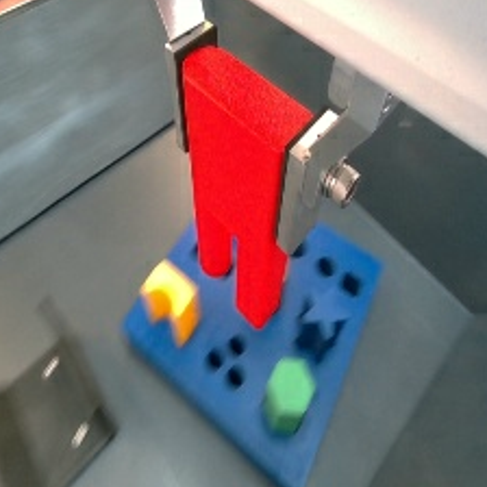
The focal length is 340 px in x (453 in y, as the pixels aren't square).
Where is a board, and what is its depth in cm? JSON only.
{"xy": [227, 392], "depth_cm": 35.1}
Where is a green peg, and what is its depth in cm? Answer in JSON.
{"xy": [292, 394], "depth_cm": 29.9}
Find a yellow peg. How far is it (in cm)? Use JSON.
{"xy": [168, 294], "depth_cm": 35.4}
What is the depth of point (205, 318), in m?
0.387
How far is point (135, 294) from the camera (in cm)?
45.8
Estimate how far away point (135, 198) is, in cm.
53.1
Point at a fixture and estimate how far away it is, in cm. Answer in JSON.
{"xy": [51, 409], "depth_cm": 38.7}
